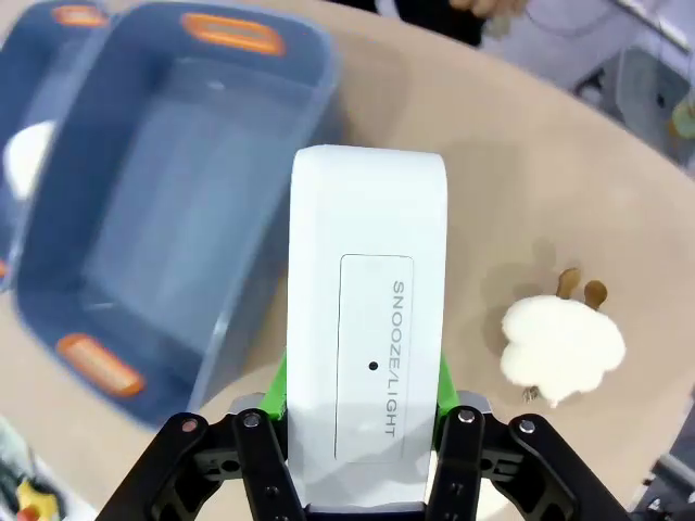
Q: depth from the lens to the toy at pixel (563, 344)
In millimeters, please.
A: 237
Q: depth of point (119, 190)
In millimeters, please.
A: 312
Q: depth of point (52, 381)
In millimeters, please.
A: 338
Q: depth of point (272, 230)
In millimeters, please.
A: 217
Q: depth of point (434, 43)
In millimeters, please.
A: 284
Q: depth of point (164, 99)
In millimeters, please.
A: 306
